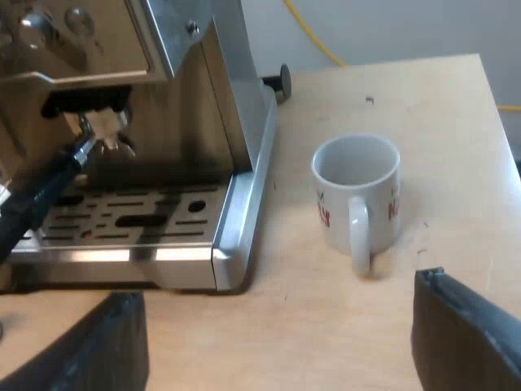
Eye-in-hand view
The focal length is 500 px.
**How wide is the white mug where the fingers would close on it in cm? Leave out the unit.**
7.5

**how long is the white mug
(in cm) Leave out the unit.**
13.6

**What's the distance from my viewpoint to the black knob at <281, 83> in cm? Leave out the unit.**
71.7

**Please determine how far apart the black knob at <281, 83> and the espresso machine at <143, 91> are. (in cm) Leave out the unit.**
27.3

